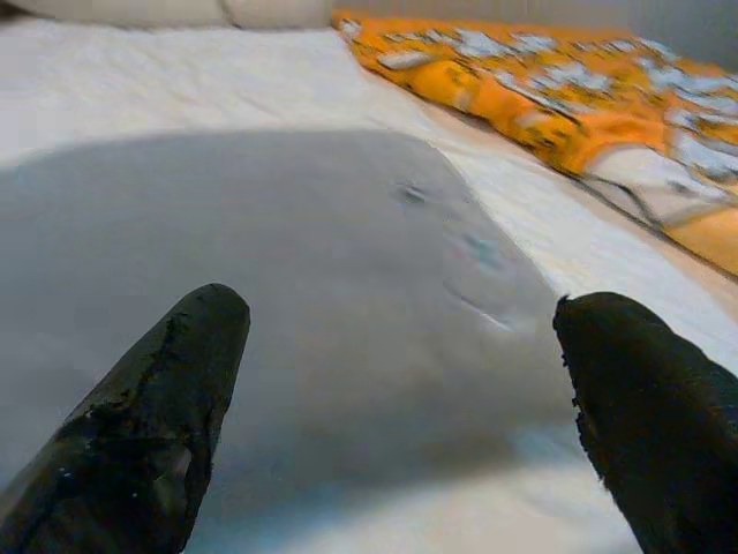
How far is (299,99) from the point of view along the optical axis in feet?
2.450

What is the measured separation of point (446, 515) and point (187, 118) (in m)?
0.600

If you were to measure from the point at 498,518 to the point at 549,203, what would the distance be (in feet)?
1.253

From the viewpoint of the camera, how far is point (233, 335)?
0.089 m

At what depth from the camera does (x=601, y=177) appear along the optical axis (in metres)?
0.554

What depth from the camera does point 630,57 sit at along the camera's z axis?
42.43 inches

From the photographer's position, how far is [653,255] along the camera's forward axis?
0.486 meters

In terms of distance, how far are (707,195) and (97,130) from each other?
28.16 inches

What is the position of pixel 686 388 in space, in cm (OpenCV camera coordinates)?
(4.6, 1.6, 6.6)

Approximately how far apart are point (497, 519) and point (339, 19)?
1.133 m

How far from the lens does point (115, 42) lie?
895mm

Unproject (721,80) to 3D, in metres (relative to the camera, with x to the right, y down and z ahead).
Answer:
(0.746, -0.408, 0.979)

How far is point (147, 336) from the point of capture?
0.079 metres

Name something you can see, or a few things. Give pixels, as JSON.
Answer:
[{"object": "pillow", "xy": [265, 253]}]

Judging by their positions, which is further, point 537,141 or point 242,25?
point 242,25

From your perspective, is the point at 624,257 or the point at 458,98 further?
the point at 458,98

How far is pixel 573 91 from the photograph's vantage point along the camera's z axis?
2.777 feet

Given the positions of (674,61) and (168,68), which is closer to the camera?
(168,68)
